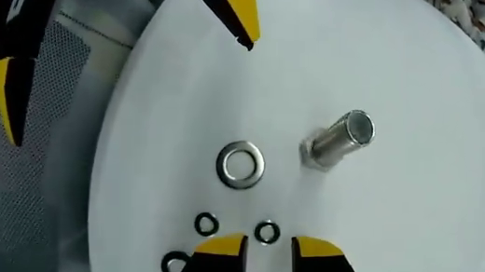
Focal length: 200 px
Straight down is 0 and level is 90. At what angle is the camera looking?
16°
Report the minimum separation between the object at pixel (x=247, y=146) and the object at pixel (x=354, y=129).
3 cm
